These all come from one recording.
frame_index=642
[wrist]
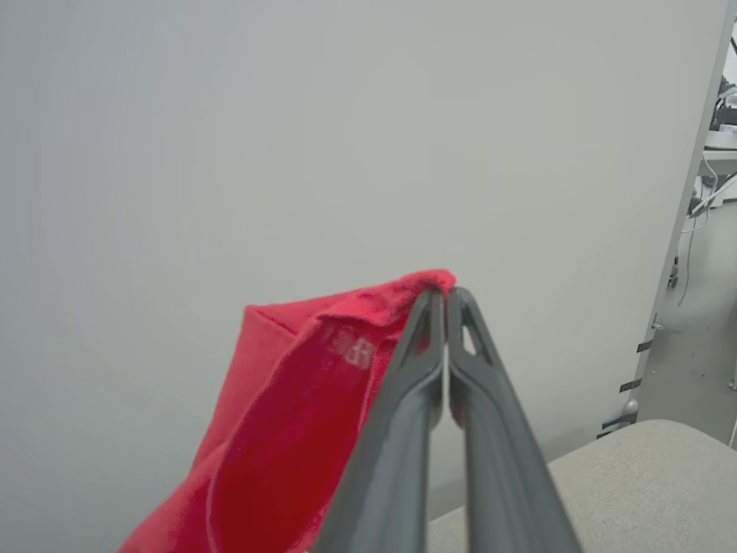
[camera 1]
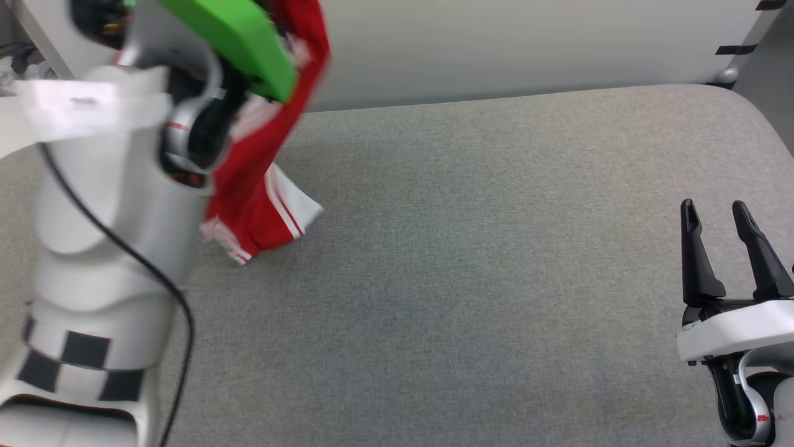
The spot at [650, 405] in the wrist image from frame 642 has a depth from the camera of 118cm.
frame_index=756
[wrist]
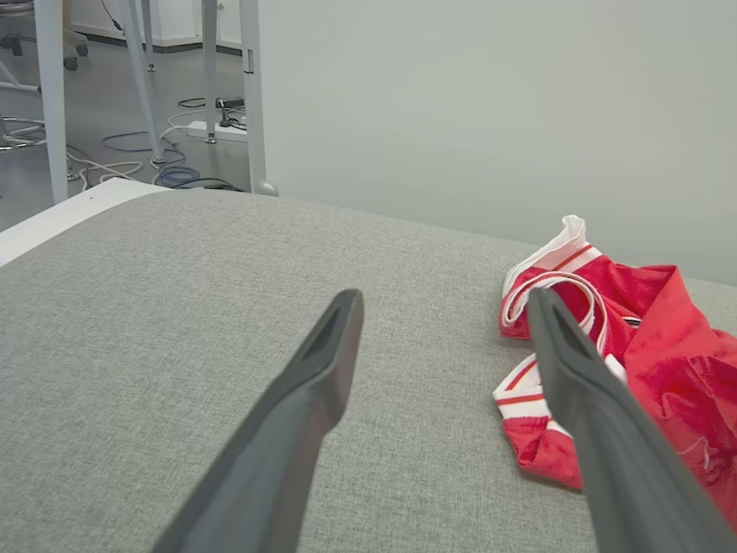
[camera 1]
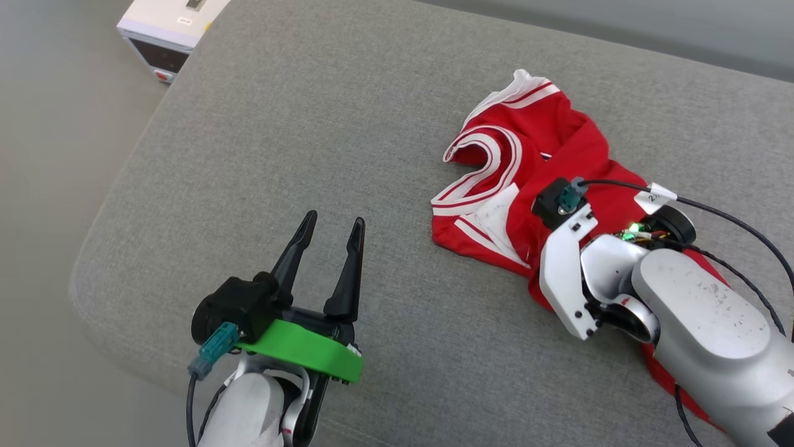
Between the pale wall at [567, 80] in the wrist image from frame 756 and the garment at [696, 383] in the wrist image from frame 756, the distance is 45cm.
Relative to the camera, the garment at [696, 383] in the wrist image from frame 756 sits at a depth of 22cm.
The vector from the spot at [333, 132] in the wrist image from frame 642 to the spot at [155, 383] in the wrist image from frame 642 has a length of 34cm.
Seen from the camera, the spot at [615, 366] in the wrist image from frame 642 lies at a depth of 75cm.
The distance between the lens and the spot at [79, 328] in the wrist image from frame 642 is 45cm.
